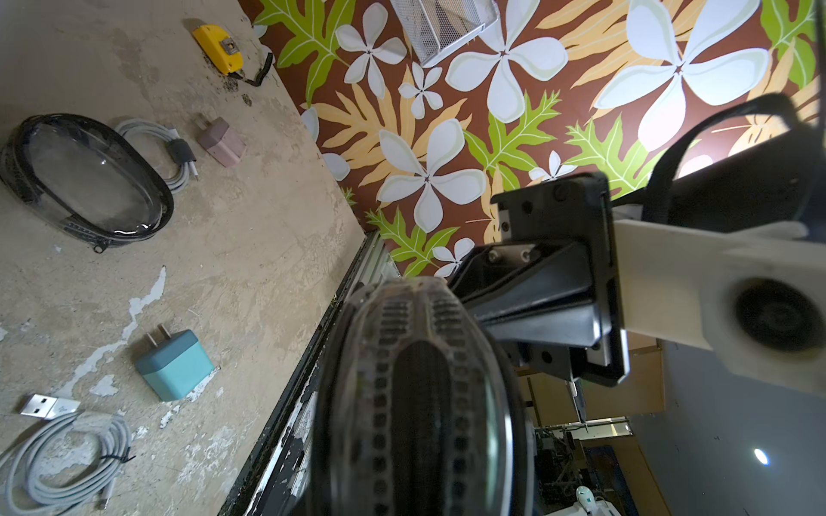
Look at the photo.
Compared with the dusty pink plug @ (221, 140), which side edge of the frame is the pouch @ (93, 179) farther from, right or left?

right

Suppose the pouch @ (93, 179) stays put and the dusty pink plug @ (221, 140) is blown away from it. Would the dusty pink plug @ (221, 140) drift to the right in the photo?

yes

